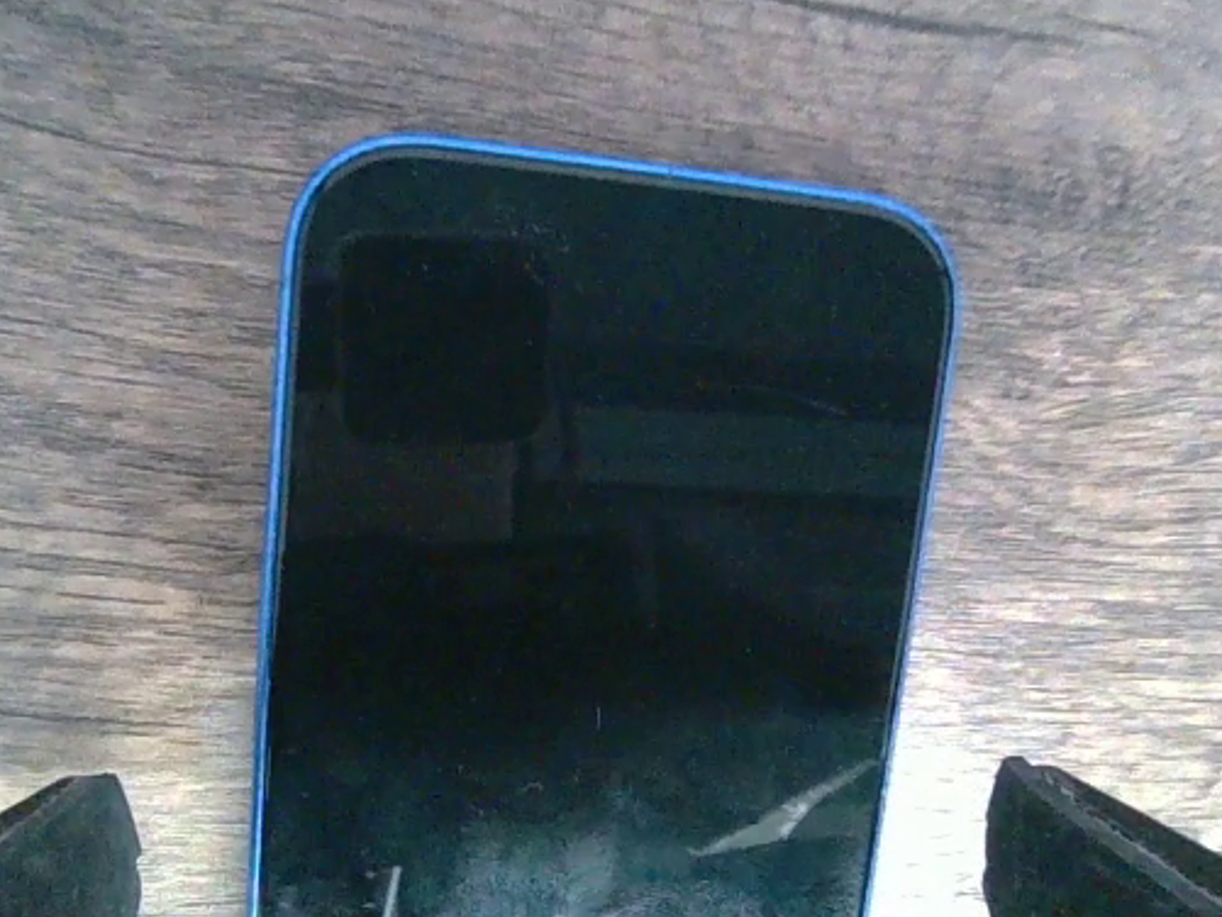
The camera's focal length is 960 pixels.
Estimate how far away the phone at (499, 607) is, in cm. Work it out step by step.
Real size ≈ 7.3 cm
Edge pixels: (264, 592), (907, 634)
Apparent size = √((907 − 264)² + (634 − 592)²) = 644 px
Distance from the camera = focal length × real size / apparent size = 960 × 7.3 / 644 = 10.9 cm
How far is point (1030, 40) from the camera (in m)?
0.107
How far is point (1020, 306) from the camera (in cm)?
11.2
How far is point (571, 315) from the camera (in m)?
0.099
